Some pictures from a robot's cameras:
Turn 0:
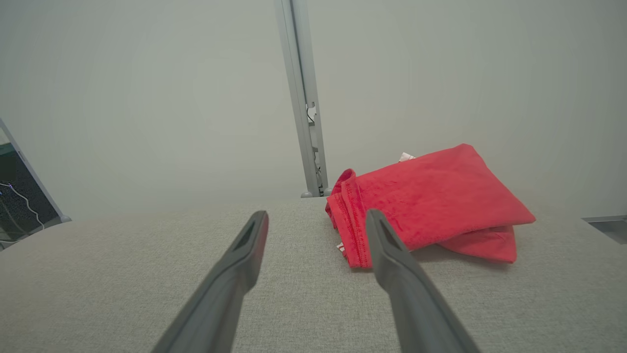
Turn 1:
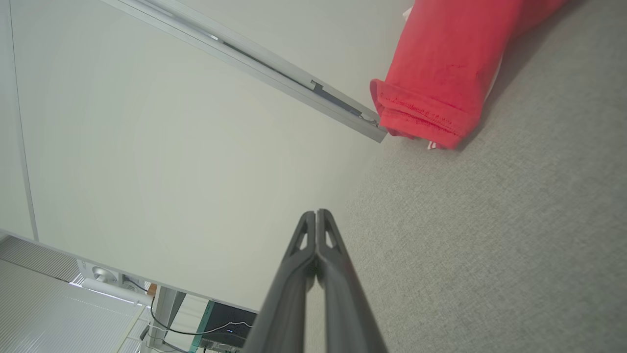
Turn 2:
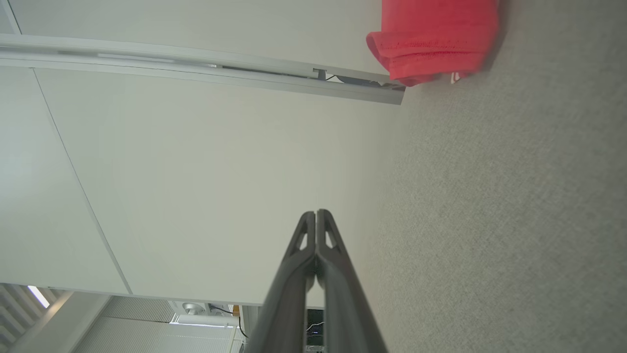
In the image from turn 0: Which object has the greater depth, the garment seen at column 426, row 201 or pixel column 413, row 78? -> The more distant is pixel column 413, row 78.
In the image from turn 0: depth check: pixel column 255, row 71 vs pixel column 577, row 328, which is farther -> Pixel column 255, row 71 is further.
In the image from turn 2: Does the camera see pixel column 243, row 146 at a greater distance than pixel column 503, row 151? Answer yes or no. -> yes
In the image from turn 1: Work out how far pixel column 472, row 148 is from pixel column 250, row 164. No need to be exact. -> Roughly 64 centimeters.
